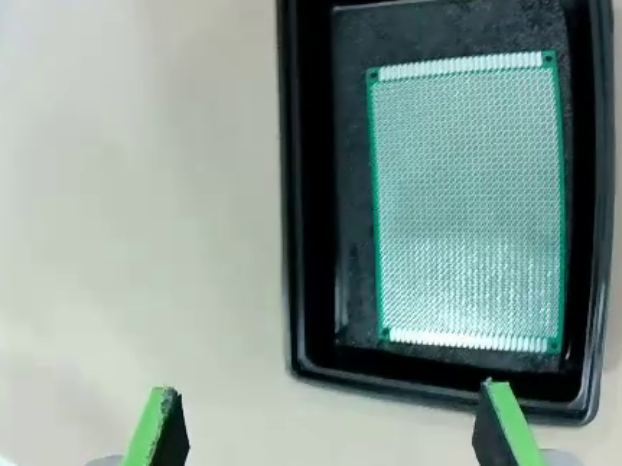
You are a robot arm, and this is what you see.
Q: distance between the tray seen at (303, 183) and the PCB seen at (469, 201) in centimeters?
7.1 cm
The PCB seen at (469, 201) is how far from the camera in centimeters?
20.7 cm
Not the pixel distance, the real one: how far is the spot at (93, 410) from the spot at (449, 397) in centimeters?
29.3 cm
how far apart the spot at (298, 26) and the spot at (575, 364)
Use centimeters.
18.4 cm
Tell me the distance between the spot at (106, 204) and the spot at (465, 107). Use centimeters.
23.8 cm
How do the spot at (440, 91) and the spot at (106, 204) compare, which is closer to the camera?
the spot at (440, 91)
